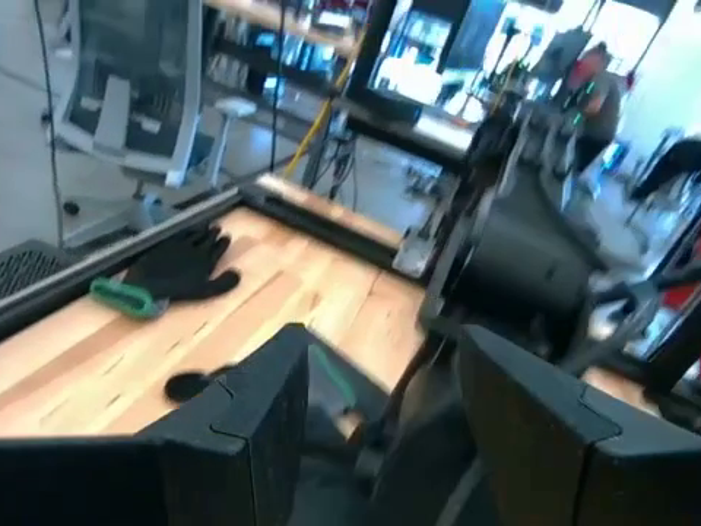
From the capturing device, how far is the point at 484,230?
0.253m

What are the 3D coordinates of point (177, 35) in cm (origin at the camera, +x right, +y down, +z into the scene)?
(-62.0, -81.3, 168.8)

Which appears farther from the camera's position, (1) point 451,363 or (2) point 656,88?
(2) point 656,88

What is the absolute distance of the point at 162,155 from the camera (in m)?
1.766

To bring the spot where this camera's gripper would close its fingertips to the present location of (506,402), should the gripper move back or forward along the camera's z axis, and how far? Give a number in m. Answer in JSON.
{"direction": "back", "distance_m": 0.028}

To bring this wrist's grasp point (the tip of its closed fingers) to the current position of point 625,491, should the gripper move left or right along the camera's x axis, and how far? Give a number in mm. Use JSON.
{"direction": "right", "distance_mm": 22}

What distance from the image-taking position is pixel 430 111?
1327mm

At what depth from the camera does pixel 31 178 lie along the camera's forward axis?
2.372 meters

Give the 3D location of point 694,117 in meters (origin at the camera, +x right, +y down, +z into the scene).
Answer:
(2.882, -1.218, 3.962)

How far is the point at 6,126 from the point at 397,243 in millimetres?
2919

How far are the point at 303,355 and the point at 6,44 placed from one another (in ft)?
15.833

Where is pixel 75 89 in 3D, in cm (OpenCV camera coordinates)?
(-101.6, -63.8, 173.0)

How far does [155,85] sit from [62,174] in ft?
3.412

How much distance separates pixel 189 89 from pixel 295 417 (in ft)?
6.123

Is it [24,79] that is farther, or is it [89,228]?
[24,79]

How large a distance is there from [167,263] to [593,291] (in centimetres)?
50.3

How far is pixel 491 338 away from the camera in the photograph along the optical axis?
9.6 centimetres

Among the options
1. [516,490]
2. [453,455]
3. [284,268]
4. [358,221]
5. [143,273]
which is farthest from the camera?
[358,221]

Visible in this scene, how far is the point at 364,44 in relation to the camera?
1149 millimetres

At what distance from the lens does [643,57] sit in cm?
394.2

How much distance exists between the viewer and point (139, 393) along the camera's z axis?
1.440 ft

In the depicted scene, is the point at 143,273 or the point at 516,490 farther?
the point at 143,273

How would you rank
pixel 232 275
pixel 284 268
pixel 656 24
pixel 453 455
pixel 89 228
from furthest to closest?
pixel 656 24
pixel 89 228
pixel 284 268
pixel 232 275
pixel 453 455

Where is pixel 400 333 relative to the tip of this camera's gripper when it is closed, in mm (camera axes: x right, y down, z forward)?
(61, 79, 555)

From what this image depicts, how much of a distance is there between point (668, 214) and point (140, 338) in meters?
4.637

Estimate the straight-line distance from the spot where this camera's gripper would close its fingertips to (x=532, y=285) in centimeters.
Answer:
15.9

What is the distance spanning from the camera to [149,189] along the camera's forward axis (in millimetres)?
2160
